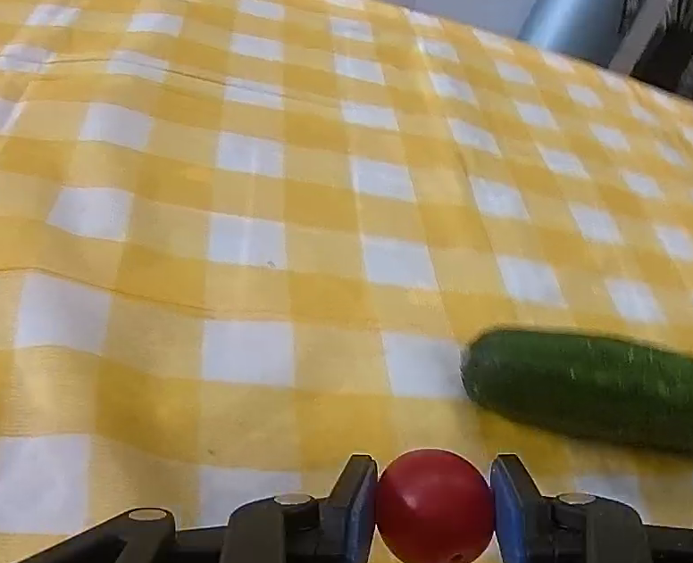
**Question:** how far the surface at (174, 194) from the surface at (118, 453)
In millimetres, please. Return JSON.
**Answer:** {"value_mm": 119}

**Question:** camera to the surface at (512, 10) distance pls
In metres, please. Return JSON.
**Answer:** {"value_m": 1.601}

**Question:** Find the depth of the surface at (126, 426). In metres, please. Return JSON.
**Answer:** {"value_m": 0.178}

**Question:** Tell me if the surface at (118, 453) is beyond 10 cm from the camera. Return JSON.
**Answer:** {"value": true}

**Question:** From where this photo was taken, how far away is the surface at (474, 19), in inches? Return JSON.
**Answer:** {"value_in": 63.7}

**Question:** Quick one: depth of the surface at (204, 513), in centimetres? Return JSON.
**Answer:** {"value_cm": 17.0}

